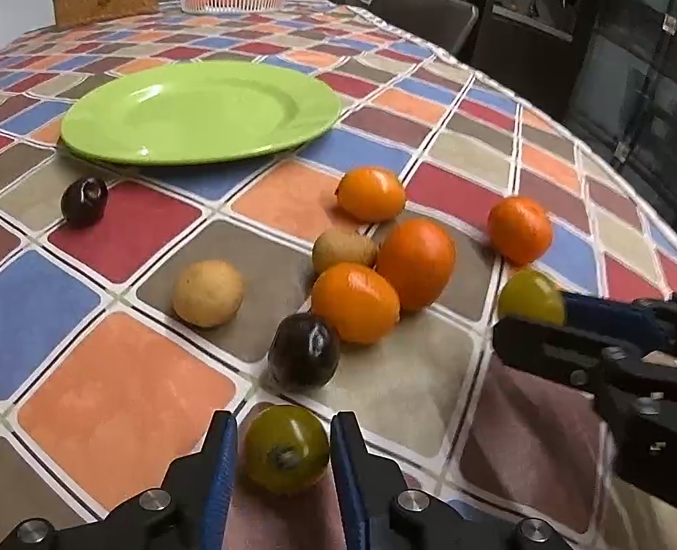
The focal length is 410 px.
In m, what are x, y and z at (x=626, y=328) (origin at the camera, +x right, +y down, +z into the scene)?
(0.108, 0.016, 0.126)

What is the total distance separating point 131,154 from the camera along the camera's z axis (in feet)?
0.721

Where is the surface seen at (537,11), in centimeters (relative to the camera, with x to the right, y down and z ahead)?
(145.5, -186.8, 223.0)

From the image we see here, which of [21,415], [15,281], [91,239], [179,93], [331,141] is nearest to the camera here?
[21,415]

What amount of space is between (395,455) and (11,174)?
1.024 feet

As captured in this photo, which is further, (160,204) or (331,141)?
(331,141)

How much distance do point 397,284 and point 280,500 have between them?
0.310ft

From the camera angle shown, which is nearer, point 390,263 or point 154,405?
point 154,405

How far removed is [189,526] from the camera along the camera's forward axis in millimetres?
68

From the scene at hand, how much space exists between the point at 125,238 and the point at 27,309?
6.4 centimetres

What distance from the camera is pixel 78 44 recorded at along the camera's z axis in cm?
53.4

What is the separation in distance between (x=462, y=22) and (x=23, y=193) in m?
0.736

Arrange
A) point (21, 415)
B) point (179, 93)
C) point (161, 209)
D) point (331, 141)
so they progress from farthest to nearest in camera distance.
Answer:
1. point (179, 93)
2. point (331, 141)
3. point (161, 209)
4. point (21, 415)

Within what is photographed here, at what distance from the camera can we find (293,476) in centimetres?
10.7

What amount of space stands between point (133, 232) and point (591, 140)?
1540mm

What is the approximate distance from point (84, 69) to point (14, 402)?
0.480 metres

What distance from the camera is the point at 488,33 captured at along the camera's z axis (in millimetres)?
1782

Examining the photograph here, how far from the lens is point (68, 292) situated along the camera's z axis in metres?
0.163

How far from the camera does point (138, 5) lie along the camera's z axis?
28.76 inches

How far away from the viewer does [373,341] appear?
0.525ft

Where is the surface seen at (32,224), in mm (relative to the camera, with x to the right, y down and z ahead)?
(-177, -35, 193)

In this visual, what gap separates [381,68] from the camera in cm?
48.9

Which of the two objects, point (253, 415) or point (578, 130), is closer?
point (253, 415)
